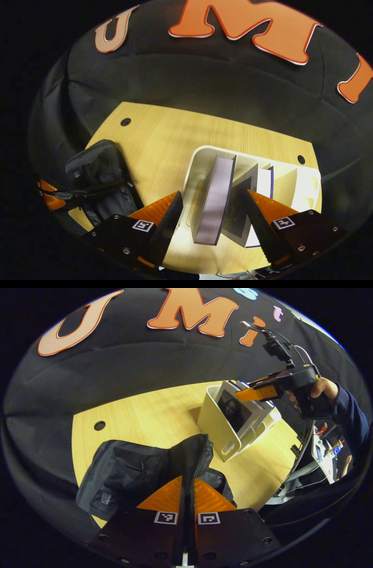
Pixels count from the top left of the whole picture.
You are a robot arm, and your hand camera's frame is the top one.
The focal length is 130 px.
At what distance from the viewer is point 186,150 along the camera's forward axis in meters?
0.438

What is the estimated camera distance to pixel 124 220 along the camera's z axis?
0.071m

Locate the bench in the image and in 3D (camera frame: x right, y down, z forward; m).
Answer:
(162, 144), at (-0.091, 0.017, 0.460)

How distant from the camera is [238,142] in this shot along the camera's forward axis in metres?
0.449

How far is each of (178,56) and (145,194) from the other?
0.482m

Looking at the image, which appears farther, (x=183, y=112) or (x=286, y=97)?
(x=183, y=112)

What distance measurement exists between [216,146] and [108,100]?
2.400 feet

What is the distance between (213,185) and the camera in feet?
0.500

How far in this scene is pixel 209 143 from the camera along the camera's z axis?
45.4 cm

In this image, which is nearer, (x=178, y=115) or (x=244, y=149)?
(x=244, y=149)

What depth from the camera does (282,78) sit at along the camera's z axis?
0.230 metres

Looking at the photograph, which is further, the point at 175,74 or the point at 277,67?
the point at 175,74

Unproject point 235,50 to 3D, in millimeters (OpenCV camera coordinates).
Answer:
(108, -260, 223)

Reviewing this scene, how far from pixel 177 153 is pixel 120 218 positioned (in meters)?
0.359

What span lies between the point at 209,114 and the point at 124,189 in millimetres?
463

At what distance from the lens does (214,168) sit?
169 mm

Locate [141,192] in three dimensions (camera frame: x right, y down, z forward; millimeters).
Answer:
(-147, 181, 346)

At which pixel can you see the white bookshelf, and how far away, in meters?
(308,186), 0.168 meters

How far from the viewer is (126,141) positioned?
0.476 meters
